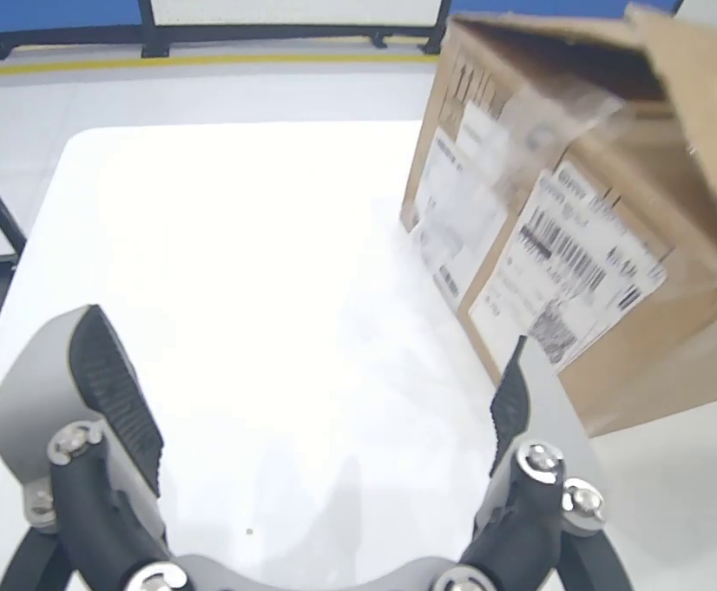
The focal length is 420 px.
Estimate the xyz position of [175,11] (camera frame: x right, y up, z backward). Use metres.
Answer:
(-0.893, 1.402, -1.979)

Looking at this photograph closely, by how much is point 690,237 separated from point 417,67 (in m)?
2.465

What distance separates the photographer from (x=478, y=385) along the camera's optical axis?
28.9cm

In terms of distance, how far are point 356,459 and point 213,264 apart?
192mm

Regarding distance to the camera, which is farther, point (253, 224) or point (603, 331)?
point (253, 224)

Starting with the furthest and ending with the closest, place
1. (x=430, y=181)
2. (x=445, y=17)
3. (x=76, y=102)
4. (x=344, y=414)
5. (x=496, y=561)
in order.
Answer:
(x=445, y=17)
(x=76, y=102)
(x=430, y=181)
(x=344, y=414)
(x=496, y=561)

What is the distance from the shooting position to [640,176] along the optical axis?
17.1cm

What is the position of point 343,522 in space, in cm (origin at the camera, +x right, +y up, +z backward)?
(-0.7, -12.4, -21.9)

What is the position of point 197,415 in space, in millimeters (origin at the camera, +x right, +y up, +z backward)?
(-100, -75, -246)

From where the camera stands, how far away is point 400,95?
6.753ft

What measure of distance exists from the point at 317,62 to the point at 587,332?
7.796 ft

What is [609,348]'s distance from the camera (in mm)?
197

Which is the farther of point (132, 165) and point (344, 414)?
point (132, 165)

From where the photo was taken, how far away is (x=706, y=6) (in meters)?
2.633

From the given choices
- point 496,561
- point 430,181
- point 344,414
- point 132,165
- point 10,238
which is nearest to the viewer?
point 496,561

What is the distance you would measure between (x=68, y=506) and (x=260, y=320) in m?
0.240

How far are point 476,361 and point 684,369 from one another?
0.120 m

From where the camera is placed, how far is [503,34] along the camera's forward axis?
0.823 feet

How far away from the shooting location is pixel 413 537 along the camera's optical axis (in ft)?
0.719

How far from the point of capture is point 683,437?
0.951 feet

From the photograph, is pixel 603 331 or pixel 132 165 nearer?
pixel 603 331

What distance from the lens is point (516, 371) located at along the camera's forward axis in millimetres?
114

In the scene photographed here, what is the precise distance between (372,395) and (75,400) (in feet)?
0.700
